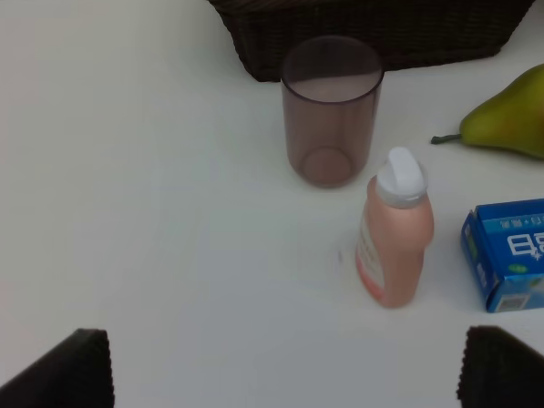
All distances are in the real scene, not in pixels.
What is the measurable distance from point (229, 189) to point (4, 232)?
14.2 cm

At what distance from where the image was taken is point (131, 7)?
0.48 m

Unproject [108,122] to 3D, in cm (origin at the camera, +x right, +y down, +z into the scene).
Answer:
(-11.7, -5.9, 39.8)

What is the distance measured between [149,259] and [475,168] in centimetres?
21.6

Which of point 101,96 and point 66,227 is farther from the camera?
point 101,96

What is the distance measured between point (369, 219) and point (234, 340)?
3.96 inches

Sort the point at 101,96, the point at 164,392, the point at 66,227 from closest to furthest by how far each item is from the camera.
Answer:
the point at 164,392
the point at 66,227
the point at 101,96

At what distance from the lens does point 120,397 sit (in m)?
0.29

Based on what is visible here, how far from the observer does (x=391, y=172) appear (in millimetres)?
251

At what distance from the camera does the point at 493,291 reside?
0.954 feet

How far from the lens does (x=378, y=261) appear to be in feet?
0.92

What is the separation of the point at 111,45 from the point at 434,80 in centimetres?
25.3

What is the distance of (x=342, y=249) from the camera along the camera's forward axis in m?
0.33

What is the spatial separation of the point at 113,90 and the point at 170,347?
0.21 meters

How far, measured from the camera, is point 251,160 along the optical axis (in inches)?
14.73

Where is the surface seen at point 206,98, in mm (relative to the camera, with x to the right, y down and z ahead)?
(-48, -78, 409)

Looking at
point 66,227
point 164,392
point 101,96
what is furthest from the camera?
point 101,96

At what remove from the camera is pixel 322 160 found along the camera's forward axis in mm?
332

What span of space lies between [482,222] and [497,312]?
5.1 cm

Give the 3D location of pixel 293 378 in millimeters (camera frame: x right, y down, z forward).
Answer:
(11, 91, 290)

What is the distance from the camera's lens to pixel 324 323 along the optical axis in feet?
1.01

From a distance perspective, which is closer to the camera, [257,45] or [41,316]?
[41,316]
